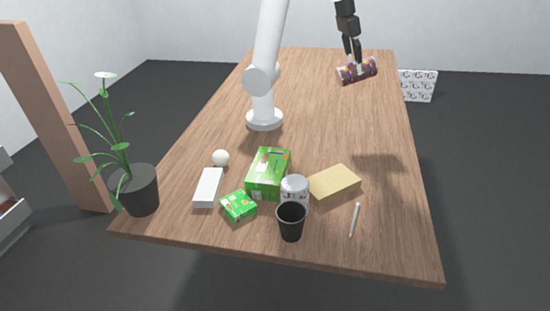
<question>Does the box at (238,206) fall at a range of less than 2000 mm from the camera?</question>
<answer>Yes</answer>
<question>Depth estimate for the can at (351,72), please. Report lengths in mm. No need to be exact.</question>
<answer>Roughly 1000 mm</answer>
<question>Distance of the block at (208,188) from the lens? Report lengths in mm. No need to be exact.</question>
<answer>Roughly 926 mm</answer>
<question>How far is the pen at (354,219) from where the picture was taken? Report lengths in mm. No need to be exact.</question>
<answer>Roughly 835 mm</answer>
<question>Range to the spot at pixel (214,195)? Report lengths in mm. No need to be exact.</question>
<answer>Roughly 902 mm</answer>
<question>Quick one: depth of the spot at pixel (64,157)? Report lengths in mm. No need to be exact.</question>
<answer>Roughly 1853 mm</answer>
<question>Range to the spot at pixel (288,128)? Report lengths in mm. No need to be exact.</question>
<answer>Roughly 1222 mm</answer>
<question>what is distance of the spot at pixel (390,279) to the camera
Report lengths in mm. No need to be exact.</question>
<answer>Roughly 726 mm</answer>
